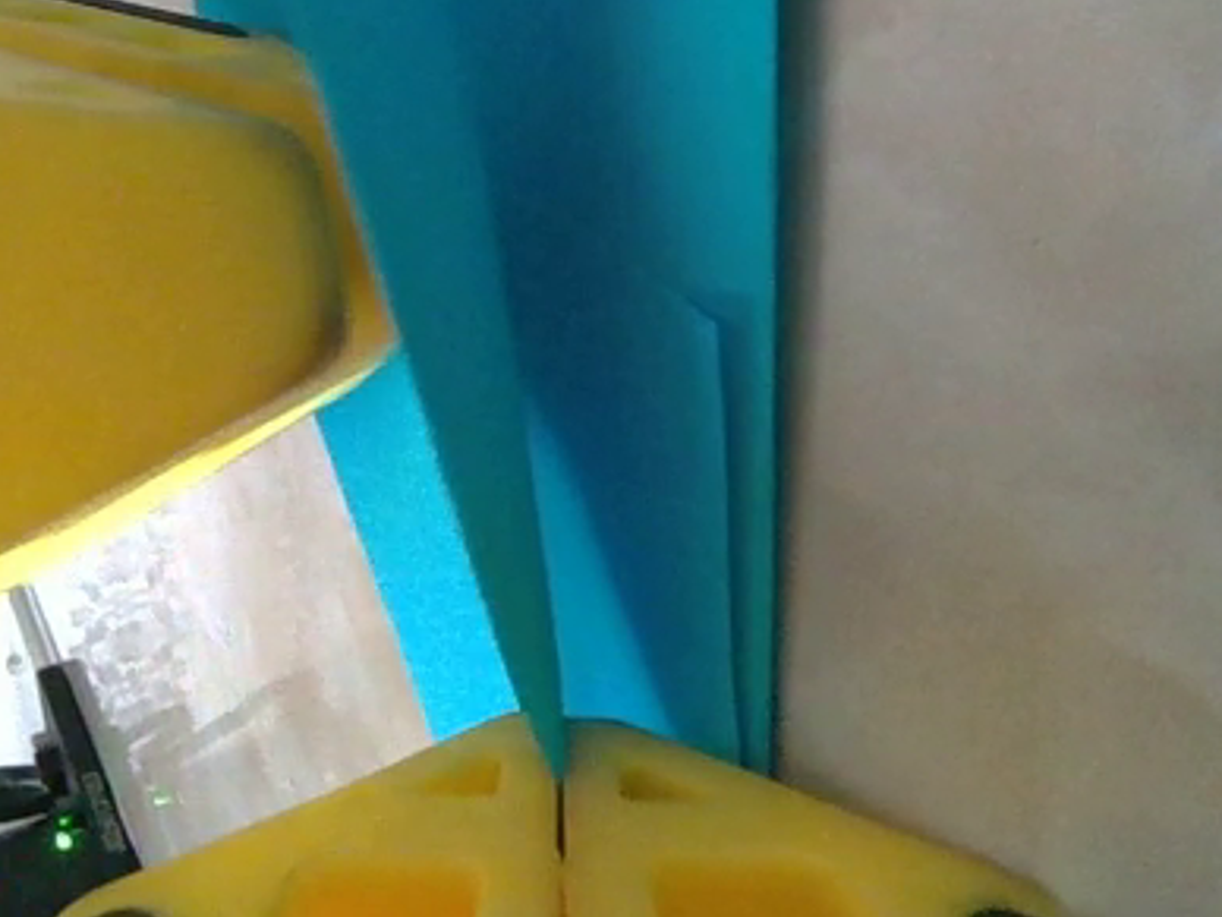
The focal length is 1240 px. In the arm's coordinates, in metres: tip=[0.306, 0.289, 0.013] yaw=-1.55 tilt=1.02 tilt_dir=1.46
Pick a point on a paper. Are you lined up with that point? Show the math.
Paper: pixel (577, 171)
Spot straight below the gripper: (665, 747)
Offset right in the image ~ -0.005 m
Offset up in the image ~ 0.045 m
Image right, in the arm's axes = (cos(yaw), sin(yaw)) = (cos(-1.55), sin(-1.55)) = (0.021, -1.000)
Image up, in the arm's axes = (-sin(yaw), cos(yaw)) = (1.000, 0.021)
Move = offset right * image right + offset up * image up = -0.005 * (0.021, -1.000) + 0.045 * (1.000, 0.021) = (0.045, 0.006) m
Goal = tip + move = (0.306, 0.289) + (0.045, 0.006) = (0.351, 0.295) m
Distance to move = sqrt(0.045**2 + 0.006**2) = 0.045 m
Lined up (within 0.02 m)? 0.045 >= 0.02, so no
